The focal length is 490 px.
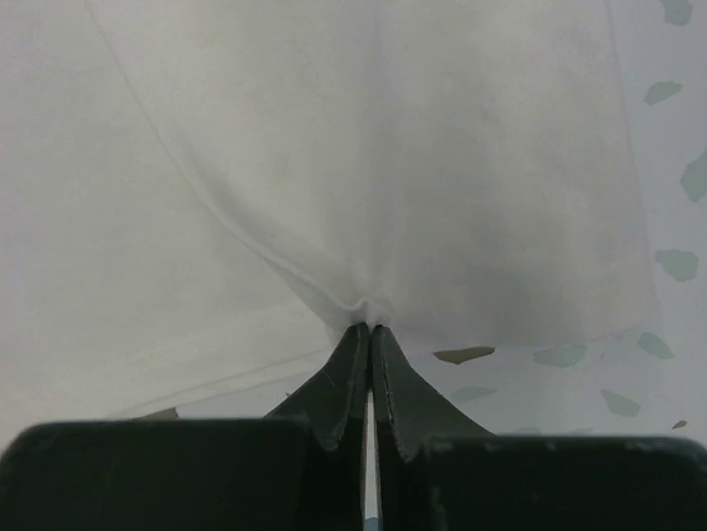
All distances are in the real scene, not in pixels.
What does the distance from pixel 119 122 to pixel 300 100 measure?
50 millimetres

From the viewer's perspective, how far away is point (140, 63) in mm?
129

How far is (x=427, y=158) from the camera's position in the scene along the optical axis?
134 mm

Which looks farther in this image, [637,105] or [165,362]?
[165,362]

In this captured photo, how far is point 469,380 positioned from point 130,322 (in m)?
0.117

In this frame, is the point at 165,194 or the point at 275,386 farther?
the point at 275,386

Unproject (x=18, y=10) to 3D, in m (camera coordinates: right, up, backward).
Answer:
(-0.083, 0.063, -0.126)

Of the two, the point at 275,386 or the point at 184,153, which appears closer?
the point at 184,153

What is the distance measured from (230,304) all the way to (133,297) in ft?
0.106

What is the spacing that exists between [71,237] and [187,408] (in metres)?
0.073

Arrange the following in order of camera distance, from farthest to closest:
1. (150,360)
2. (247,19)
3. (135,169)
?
(150,360) → (135,169) → (247,19)

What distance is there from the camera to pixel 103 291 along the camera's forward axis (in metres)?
0.162

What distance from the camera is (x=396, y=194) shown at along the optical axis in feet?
0.456

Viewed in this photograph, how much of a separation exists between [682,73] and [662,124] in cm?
1.3

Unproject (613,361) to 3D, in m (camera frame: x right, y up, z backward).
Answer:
(0.088, -0.032, -0.161)

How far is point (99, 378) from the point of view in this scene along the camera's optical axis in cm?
18.0

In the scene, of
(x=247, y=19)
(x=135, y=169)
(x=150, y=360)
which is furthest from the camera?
(x=150, y=360)

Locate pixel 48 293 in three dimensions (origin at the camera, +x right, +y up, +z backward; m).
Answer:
(-0.100, -0.009, -0.165)

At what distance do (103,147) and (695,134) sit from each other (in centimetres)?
16.1

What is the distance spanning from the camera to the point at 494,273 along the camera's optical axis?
0.145 metres

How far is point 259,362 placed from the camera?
6.75 inches

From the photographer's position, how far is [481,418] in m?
0.176

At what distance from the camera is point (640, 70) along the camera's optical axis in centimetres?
12.0
